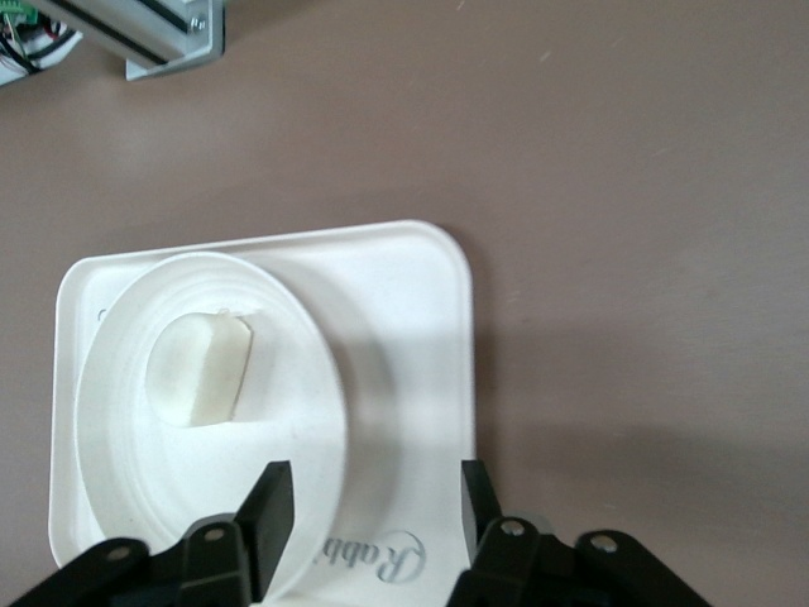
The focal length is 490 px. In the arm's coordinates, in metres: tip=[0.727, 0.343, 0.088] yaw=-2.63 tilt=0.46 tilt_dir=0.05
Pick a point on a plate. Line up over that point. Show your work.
Plate: at (156, 477)
Going straight down, the gripper lands at: (454, 439)
Offset right in the picture ≈ -0.202 m
Offset up in the picture ≈ -0.037 m
Picture right, in the arm's axes = (cos(yaw), sin(yaw)) = (cos(-2.63), sin(-2.63)) = (-0.872, -0.490)
Picture up, in the arm's axes = (-sin(yaw), cos(yaw)) = (0.490, -0.872)
Move = offset right × picture right + offset up × picture up = -0.202 × (-0.872, -0.490) + (-0.037) × (0.490, -0.872) = (0.158, 0.131) m
Target = tip + move = (0.727, 0.343) + (0.158, 0.131) = (0.885, 0.474) m
Distance to move = √(0.158² + 0.131²) = 0.205 m
Lined up before the move (within 0.02 m)? 0.205 ≥ 0.02, so no
